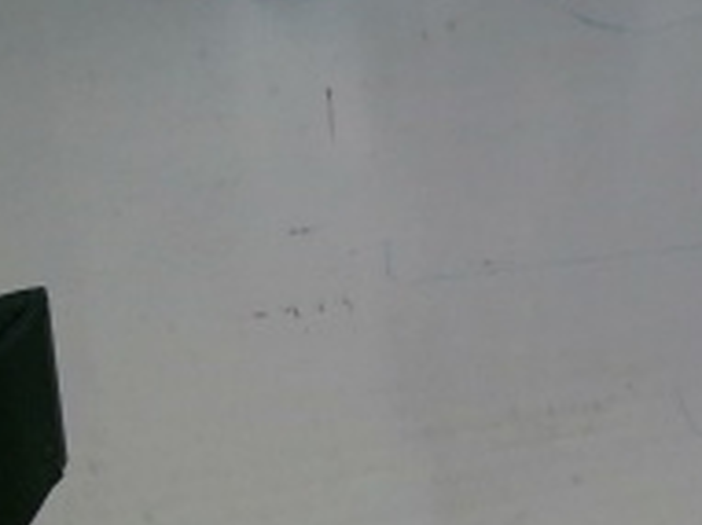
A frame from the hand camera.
[request] How far away from the viewer does the point at (240, 497) sit? Answer in inches.
[reply] Approximately 11.4 inches
[request] How far away from the viewer does the point at (362, 1) sit? Answer in inches.
[reply] Approximately 9.6 inches
[request] How far away from the viewer does the point at (222, 12) sit? Answer in inches.
[reply] Approximately 9.6 inches
